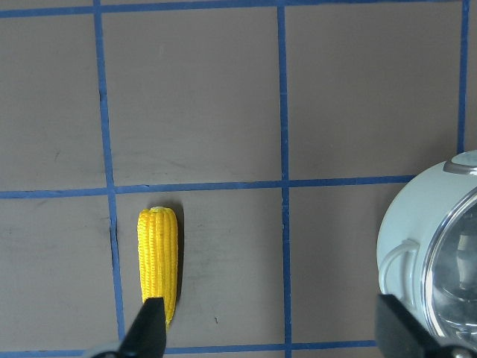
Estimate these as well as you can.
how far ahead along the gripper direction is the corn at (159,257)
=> 27.0cm in the pointing direction.
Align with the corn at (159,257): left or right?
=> For the corn at (159,257), it's left.
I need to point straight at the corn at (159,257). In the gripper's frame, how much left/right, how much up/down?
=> Shift 11.5cm to the left and 6.9cm down.
